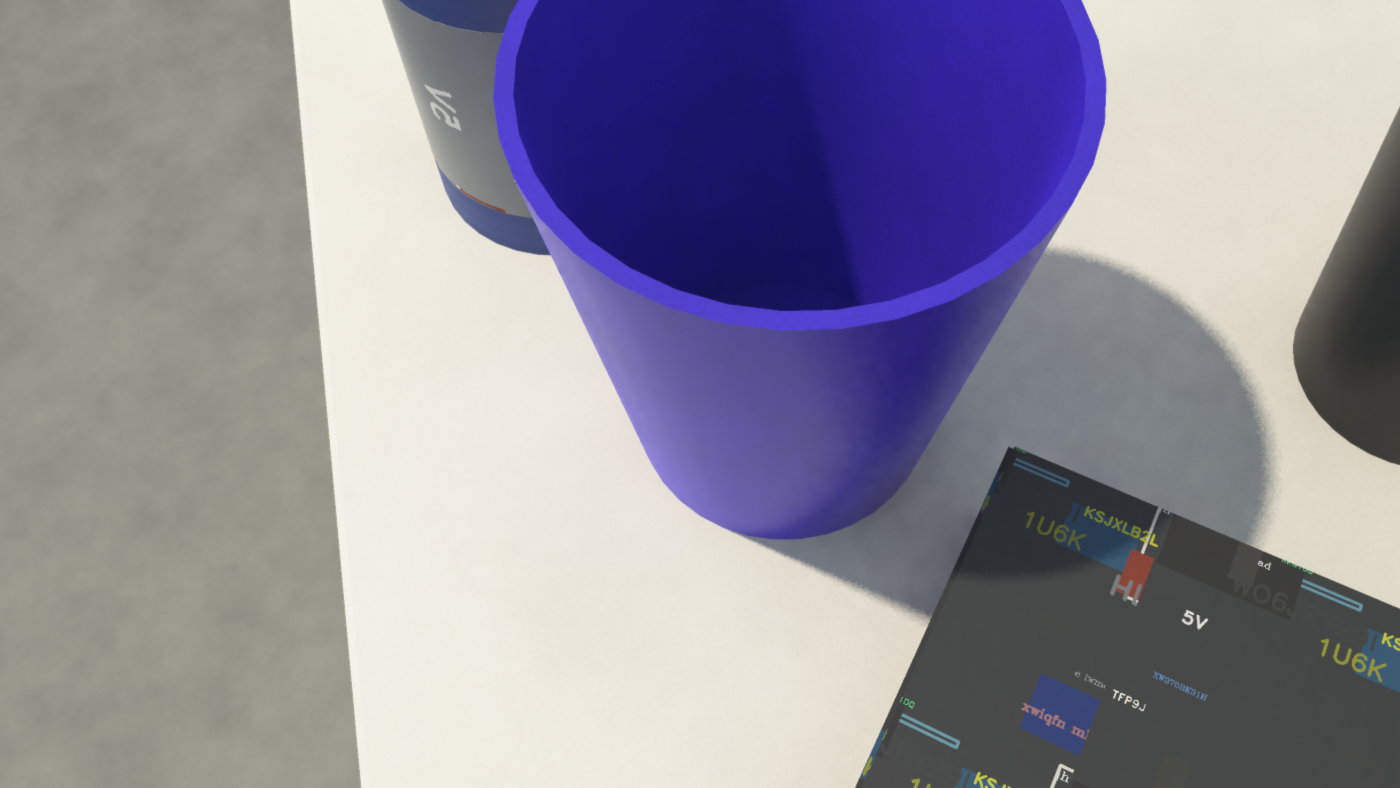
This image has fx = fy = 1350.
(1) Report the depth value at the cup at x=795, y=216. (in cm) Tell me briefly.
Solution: Estimated at 28.8 cm.
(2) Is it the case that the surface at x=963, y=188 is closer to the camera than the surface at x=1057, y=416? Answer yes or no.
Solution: Yes.
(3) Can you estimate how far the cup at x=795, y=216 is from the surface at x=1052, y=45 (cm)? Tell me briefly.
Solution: Looks like 8.6 cm.
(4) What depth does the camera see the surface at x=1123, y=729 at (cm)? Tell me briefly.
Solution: About 22.7 cm from the camera.
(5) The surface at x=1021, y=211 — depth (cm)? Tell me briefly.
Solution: About 22.4 cm from the camera.
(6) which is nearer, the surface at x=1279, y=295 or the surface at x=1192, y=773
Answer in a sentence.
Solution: The surface at x=1192, y=773 is closer to the camera.
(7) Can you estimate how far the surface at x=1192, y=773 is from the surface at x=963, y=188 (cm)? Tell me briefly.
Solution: Straight line: 10.9 cm.
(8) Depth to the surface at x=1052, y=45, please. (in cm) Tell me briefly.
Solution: Roughly 21.0 cm.
